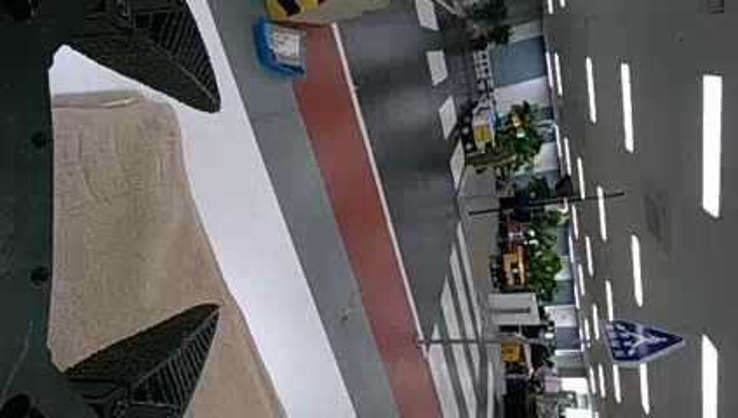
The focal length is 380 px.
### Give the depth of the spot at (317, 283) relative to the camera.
2065 mm

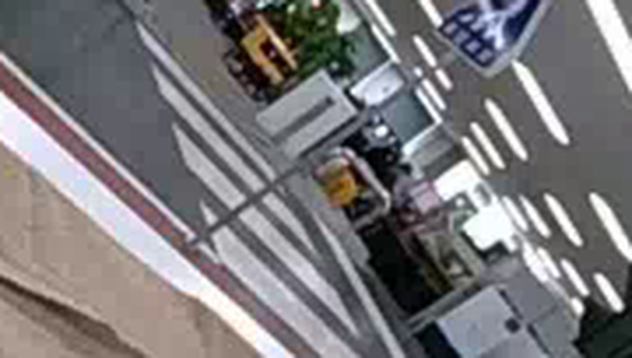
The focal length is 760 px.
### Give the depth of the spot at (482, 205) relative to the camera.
8999 mm

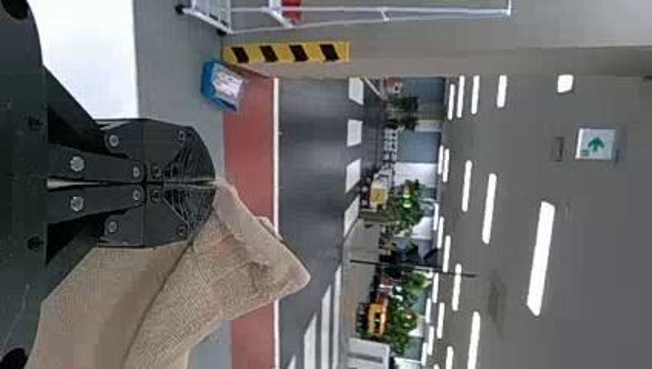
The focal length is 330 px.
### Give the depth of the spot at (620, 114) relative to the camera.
2457 mm

